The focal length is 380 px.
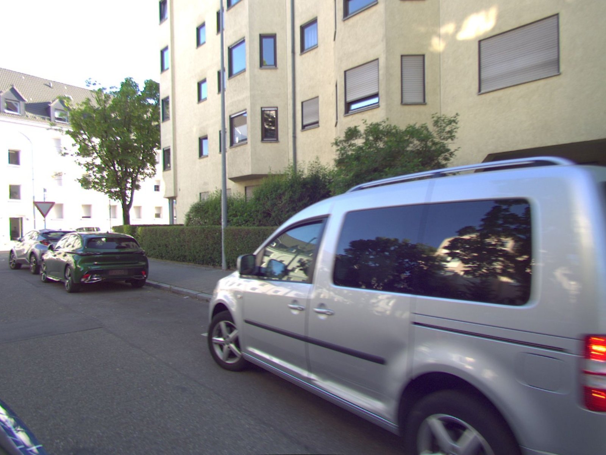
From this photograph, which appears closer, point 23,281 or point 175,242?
point 23,281

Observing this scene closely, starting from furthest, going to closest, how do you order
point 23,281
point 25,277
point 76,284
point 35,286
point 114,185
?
point 114,185
point 25,277
point 23,281
point 35,286
point 76,284

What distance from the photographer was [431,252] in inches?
98.1

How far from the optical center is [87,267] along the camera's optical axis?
28.6 ft

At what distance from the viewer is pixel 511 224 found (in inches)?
72.1

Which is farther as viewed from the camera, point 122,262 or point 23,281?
point 23,281

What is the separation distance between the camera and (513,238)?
1845 mm

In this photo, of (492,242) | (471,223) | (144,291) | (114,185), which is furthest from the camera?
(114,185)

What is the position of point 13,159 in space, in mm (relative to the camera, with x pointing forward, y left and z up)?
(37292, 28591, 6573)

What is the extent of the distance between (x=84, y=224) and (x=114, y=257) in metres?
33.4

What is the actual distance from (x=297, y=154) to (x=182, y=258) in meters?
5.62

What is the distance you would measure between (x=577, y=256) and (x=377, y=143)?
756 centimetres

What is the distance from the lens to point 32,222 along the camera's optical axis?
3433 centimetres

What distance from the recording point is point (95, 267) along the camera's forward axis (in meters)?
8.79

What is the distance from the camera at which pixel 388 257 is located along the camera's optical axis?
2.40 m

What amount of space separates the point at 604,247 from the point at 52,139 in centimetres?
4328

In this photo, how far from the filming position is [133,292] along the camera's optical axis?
9471 mm

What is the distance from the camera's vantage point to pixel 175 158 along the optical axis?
20.7 m

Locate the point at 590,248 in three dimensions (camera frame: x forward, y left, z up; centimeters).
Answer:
(158, -120, -8)

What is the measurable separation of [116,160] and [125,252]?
1490 cm

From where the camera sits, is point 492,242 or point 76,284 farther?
point 76,284

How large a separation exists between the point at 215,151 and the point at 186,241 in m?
6.05

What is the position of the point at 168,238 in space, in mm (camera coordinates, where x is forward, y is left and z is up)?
(14350, 5093, -406)
